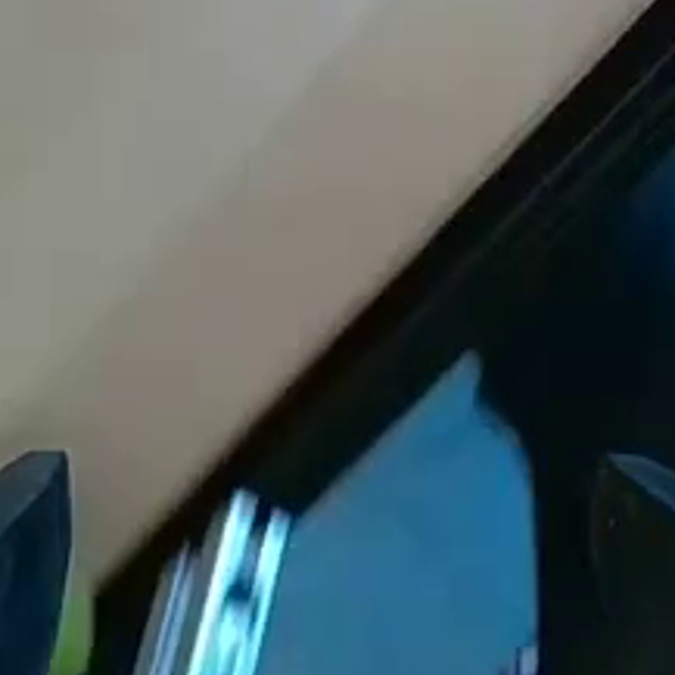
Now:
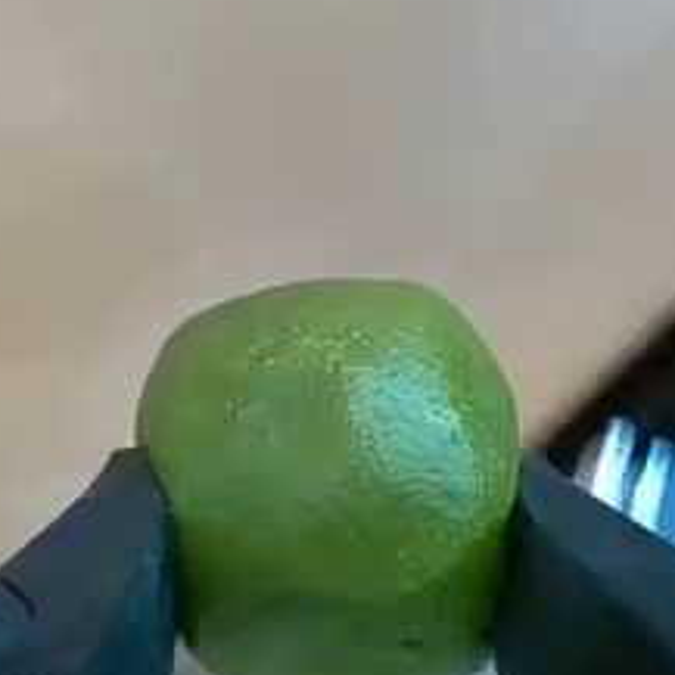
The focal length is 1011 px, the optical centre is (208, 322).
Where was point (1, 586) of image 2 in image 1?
on the gripper
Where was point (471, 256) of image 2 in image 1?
[139, 393]
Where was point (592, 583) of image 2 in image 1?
on the gripper
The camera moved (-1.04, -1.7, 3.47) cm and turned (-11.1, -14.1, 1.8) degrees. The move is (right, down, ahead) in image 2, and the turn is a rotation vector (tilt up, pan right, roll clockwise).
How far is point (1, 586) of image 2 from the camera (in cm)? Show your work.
Match in image 1: it moves with the camera, so can't triangulate
Estimated depth ≈ 7.2 cm
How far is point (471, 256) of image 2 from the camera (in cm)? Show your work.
Match in image 1: (139, 393)
Lens distortion: small
Without the rotation = (139, 393) rotated by (11.1, 14.1, -1.8) degrees = (390, 193)
Shift in x = 390 - 471 = -81 px
Pixels from centre = 390 - 208 = 182 px
Depth = (focal length * move right - pixels from centre * move ahead) / shift = (1011 * (-1.04) - 182 * 3.47) / (-81) = (-1051.44 - 631.54) / (-81) = -1682.98 / (-81) = 20.8 cm
